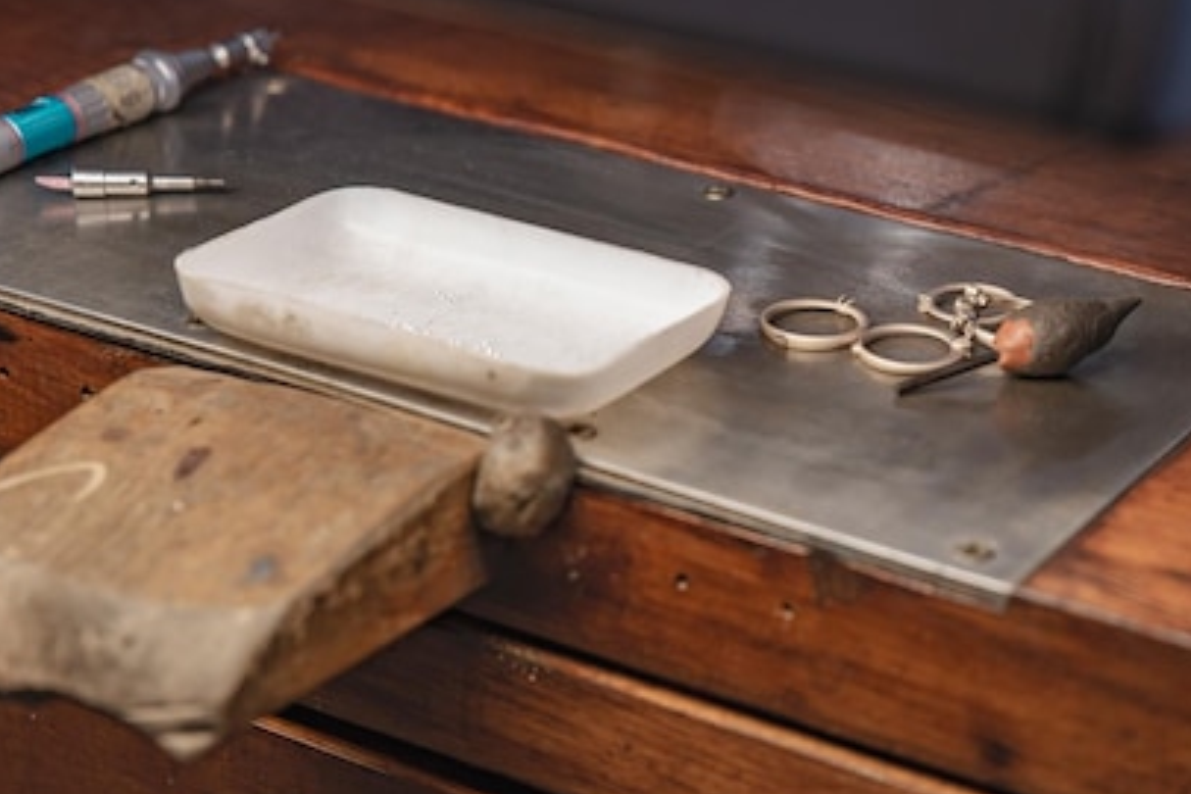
Question: Okay, and how long is the white plastic container in meters?
Answer: 0.110m

Question: Give me the depth of the white plastic container. (Unit: meters)
Answer: 0.847m

